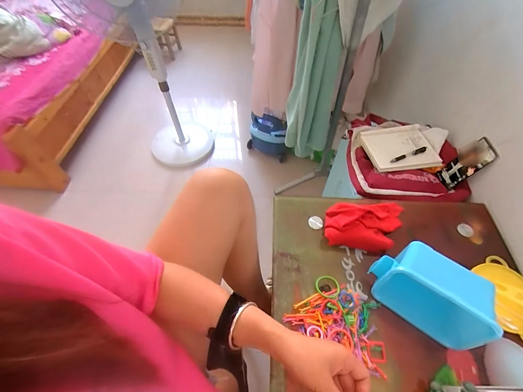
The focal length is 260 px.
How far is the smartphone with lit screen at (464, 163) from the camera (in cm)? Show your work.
Edges: (440, 180), (493, 145)
True span ~ 17.4 cm
Apparent span = sqrt((493 - 440)**2 + (180 - 145)**2) = 64 px
Distance = focal length * true span / apparent span = 260 * 17.4 / 64 = 70.7 cm
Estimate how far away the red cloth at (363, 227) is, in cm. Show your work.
Edges: (323, 225), (400, 225)
True span ~ 17.6 cm
Apparent span = 400 - 323 = 77 px
Distance = focal length * true span / apparent span = 260 * 17.6 / 77 = 59.4 cm
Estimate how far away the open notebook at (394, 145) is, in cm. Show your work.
Edges: (357, 135), (442, 164)
True span ~ 27.7 cm
Apparent span = sqrt((442 - 357)**2 + (164 - 135)**2) = 90 px
Distance = focal length * true span / apparent span = 260 * 27.7 / 90 = 80.0 cm
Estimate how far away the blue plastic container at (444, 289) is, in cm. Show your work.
Edges: (375, 261), (502, 337)
True span ~ 27.7 cm
Apparent span = sqrt((502 - 375)**2 + (337 - 261)**2) = 148 px
Distance = focal length * true span / apparent span = 260 * 27.7 / 148 = 48.7 cm
